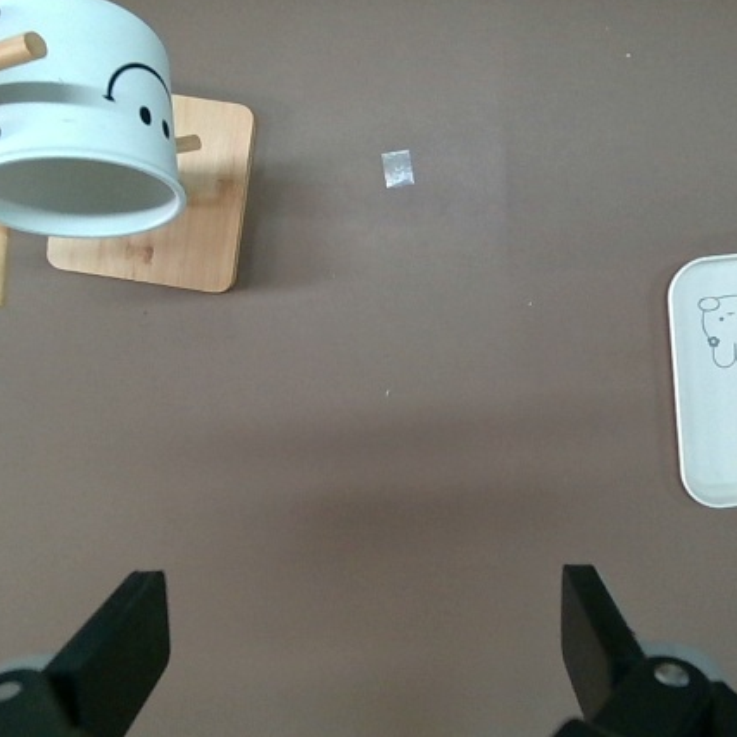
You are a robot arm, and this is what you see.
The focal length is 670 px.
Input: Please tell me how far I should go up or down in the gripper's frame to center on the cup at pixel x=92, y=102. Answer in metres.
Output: Up: 0.149 m.
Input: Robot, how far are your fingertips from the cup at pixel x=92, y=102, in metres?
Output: Approximately 0.237 m.
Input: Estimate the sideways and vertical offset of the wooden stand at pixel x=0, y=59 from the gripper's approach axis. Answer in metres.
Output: Left: 0.141 m, up: 0.154 m.
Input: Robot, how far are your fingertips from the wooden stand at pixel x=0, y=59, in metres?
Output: Approximately 0.228 m.
